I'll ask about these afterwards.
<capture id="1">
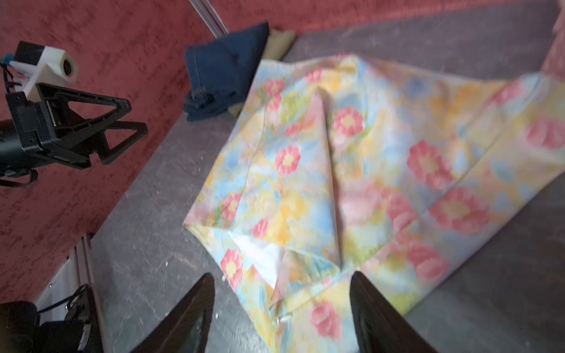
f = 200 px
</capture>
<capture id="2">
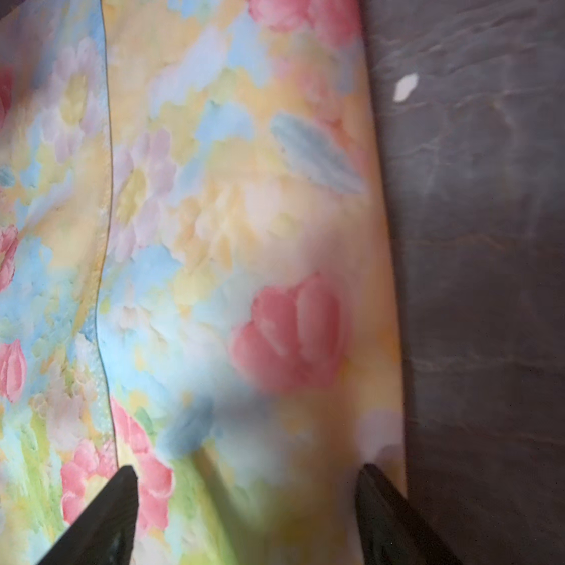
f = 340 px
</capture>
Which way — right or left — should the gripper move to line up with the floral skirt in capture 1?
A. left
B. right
B
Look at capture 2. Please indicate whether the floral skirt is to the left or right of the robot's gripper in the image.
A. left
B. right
A
